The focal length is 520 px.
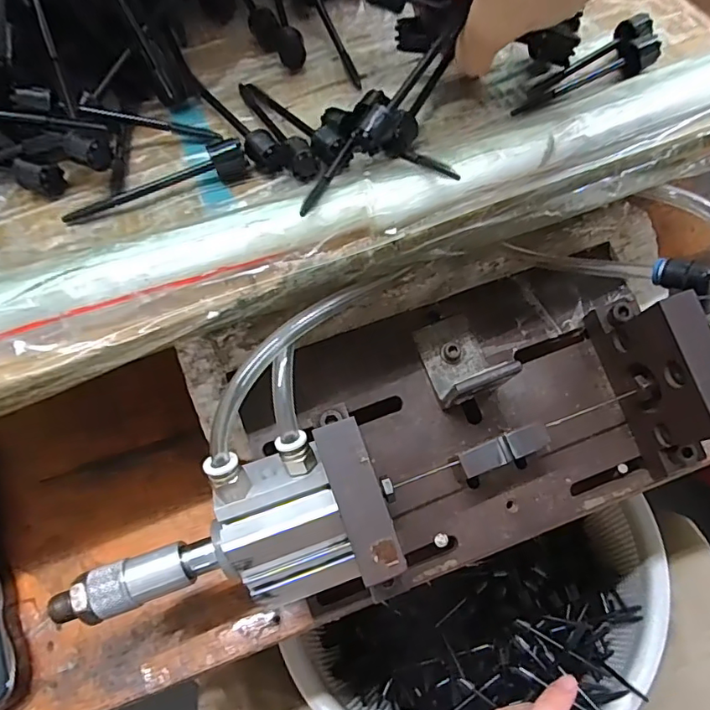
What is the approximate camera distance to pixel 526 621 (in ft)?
1.357

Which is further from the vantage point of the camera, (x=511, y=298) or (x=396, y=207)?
(x=511, y=298)

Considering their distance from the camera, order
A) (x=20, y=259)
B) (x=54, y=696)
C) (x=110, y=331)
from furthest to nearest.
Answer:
(x=54, y=696) → (x=20, y=259) → (x=110, y=331)

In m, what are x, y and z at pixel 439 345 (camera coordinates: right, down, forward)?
(0.051, -0.004, 0.300)

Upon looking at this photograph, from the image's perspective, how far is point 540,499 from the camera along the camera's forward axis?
28.1 centimetres

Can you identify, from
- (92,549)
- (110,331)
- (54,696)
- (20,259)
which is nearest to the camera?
(110,331)

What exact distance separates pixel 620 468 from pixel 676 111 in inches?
7.26

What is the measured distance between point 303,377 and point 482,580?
0.271 meters

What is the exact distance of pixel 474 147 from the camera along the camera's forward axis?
0.248 metres

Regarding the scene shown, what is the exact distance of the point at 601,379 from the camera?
30.0 centimetres

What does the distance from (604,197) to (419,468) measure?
16.8 cm

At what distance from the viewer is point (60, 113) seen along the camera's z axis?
10.64 inches

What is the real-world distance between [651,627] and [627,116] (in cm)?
40.3

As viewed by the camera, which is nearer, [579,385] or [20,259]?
[20,259]

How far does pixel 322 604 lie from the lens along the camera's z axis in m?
0.268

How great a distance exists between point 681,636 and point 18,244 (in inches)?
20.79

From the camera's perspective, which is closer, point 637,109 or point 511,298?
point 637,109

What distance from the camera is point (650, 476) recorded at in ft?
0.926

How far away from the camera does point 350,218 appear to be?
9.15 inches

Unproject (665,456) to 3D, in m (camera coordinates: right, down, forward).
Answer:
(0.174, 0.057, 0.269)

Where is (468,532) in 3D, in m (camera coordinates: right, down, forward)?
(0.064, 0.100, 0.276)

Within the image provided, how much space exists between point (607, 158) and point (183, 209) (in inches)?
7.93

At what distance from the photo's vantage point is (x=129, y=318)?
9.01 inches
